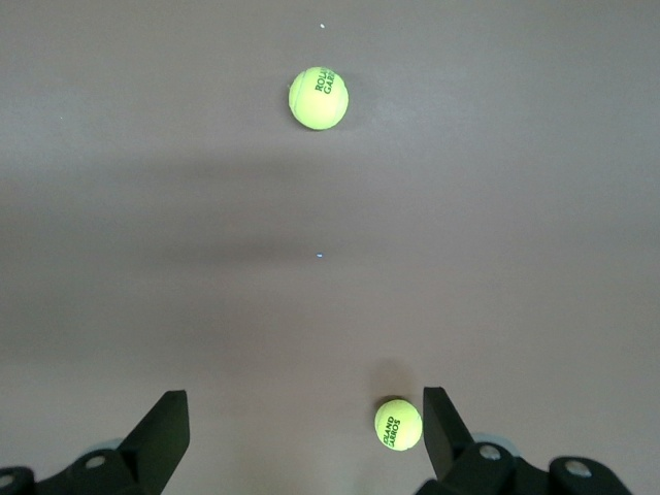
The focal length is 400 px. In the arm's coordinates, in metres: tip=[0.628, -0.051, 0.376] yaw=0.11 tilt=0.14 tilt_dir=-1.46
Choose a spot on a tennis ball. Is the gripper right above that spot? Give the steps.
Tennis ball: at (317, 93)
Going straight down, the gripper lands at: (321, 221)
Error right in the image ≈ 0.000 m
Error up in the image ≈ 0.154 m
Image right, in the arm's axes = (cos(yaw), sin(yaw)) = (cos(0.11), sin(0.11)) = (0.994, 0.110)
Image up, in the arm's axes = (-sin(yaw), cos(yaw)) = (-0.110, 0.994)
Move = error right × image right + error up × image up = 0.000 × (0.994, 0.110) + 0.154 × (-0.110, 0.994) = (-0.017, 0.153) m
Target = tip + move = (0.628, -0.051) + (-0.017, 0.153) = (0.611, 0.102) m
Length of the move = √((-0.017)² + 0.153²) = 0.154 m
Lined up (within 0.02 m)? 0.154 ≥ 0.02, so no
